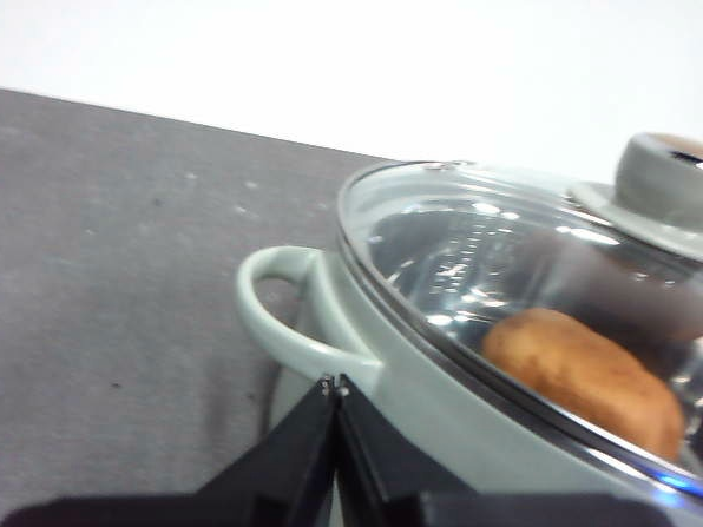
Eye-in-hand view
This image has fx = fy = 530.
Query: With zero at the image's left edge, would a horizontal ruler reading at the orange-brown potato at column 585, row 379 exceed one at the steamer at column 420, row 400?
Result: Yes
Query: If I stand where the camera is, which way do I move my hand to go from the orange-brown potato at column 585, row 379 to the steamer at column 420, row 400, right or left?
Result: Left
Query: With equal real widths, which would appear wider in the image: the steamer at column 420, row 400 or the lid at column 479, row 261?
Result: The steamer
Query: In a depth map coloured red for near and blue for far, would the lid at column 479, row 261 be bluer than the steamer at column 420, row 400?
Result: Yes
